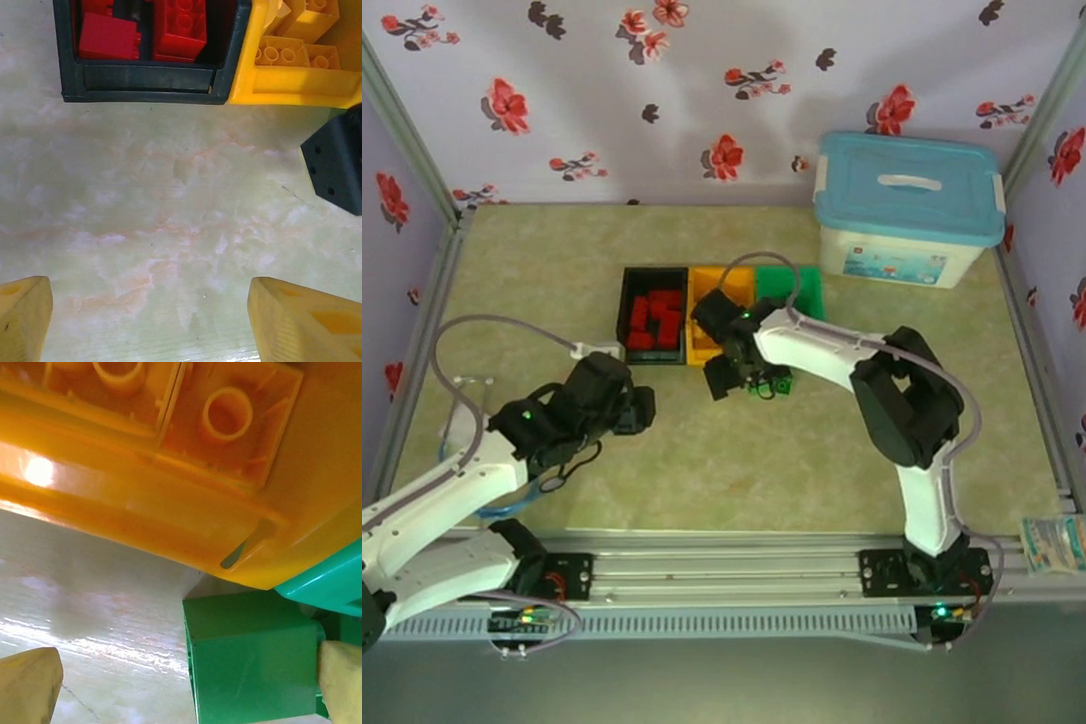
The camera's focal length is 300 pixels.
**which direction should the robot hand go, and how much, to face the black bin at [139, 79] straight on
(Unit: cm) Answer in JSON. Positive means right and up.**
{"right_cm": -0.9, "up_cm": 3.4}

**Along the gripper's forward direction, how far do the fingertips have left to the black bin at [139, 79] (cm)? Answer in JSON.**
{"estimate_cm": 14.3}

